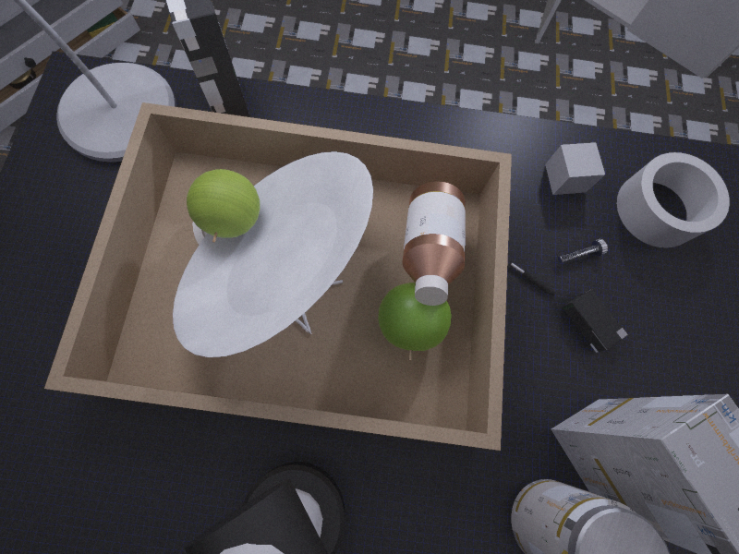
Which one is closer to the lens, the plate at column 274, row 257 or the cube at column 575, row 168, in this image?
The plate sits closer.
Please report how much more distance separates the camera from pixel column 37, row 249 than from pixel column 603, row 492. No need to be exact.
Something like 8 cm.
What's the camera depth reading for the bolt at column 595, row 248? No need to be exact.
It's roughly 51 cm from the lens.
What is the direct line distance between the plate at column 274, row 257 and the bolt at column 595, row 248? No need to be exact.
It comes to 37 cm.
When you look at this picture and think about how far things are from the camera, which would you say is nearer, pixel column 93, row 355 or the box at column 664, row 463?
The closer one is the box at column 664, row 463.
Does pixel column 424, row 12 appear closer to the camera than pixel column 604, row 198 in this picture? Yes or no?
no
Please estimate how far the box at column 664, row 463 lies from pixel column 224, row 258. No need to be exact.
roughly 41 cm
